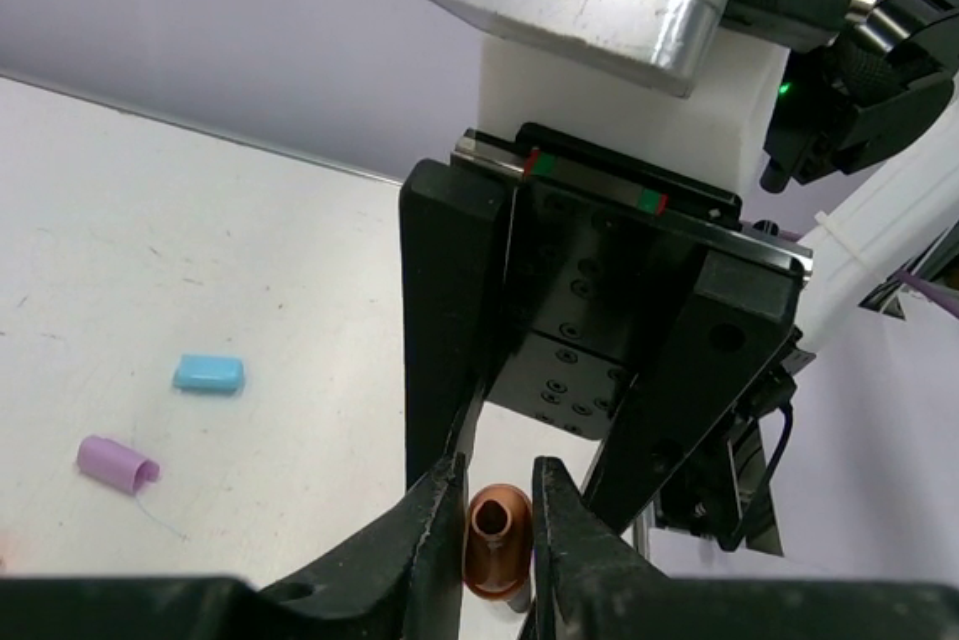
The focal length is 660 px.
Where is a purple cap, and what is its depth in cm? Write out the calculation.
Position in the image: (106, 459)
Edges: (109, 483), (126, 447)
Size in pixels = sqrt((126 - 109)^2 + (483 - 447)^2) = 40 px
Physical size: about 2.5 cm
Depth = focal length * physical size / size in pixels = 660 * 2.5 / 40 = 41.2 cm
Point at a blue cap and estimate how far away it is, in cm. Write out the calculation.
Position in the image: (204, 373)
Edges: (177, 371), (244, 376)
Size in pixels = sqrt((244 - 177)^2 + (376 - 371)^2) = 67 px
Physical size: about 4.4 cm
Depth = focal length * physical size / size in pixels = 660 * 4.4 / 67 = 43.3 cm
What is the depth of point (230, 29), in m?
0.604
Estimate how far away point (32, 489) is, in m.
0.391
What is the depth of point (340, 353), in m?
0.519
